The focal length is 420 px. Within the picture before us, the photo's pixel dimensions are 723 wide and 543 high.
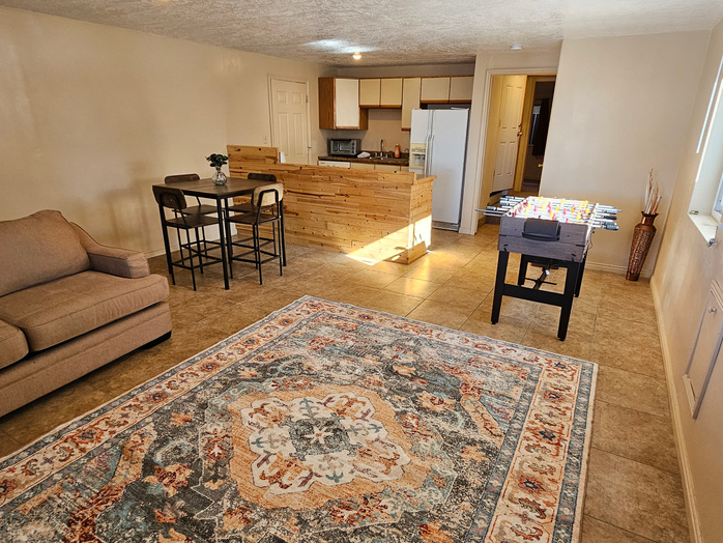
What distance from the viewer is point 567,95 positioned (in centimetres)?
452

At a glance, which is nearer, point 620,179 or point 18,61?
point 18,61

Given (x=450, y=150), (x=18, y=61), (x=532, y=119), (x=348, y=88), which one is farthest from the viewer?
(x=532, y=119)

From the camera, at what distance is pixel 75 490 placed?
1.76 meters

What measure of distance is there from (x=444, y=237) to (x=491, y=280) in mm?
1710

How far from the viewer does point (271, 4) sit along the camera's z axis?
3372 millimetres

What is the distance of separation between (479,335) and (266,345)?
156cm

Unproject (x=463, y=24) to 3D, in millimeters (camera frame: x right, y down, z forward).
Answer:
(925, -2216, 3839)

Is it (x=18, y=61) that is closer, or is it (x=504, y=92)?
(x=18, y=61)

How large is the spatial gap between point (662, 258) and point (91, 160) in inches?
224

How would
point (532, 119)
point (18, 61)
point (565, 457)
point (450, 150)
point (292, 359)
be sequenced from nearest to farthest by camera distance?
point (565, 457) < point (292, 359) < point (18, 61) < point (450, 150) < point (532, 119)

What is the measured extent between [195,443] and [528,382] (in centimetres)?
192

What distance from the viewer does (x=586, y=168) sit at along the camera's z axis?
15.1ft

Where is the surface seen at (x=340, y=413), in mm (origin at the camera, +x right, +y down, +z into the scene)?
(-110, 767, 2249)

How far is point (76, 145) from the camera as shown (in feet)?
13.6

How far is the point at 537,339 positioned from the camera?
10.2ft

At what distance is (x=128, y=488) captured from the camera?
178 centimetres

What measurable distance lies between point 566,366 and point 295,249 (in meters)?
3.55

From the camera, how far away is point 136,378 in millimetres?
2584

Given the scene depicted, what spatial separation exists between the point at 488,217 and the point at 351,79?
321cm

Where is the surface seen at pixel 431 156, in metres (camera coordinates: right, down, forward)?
(1.01, -1.64, 6.08)

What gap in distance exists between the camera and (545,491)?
1.79m

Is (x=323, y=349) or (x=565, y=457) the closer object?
(x=565, y=457)
